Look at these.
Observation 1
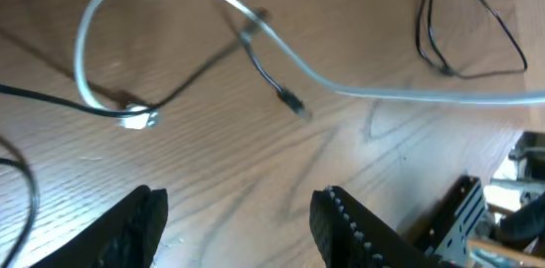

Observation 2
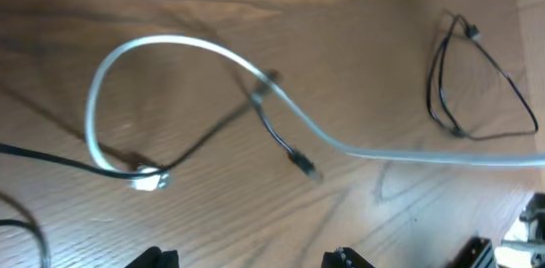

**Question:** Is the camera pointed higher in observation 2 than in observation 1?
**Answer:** yes

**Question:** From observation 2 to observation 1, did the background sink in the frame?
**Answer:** no

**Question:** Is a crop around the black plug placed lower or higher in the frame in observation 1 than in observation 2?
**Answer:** higher

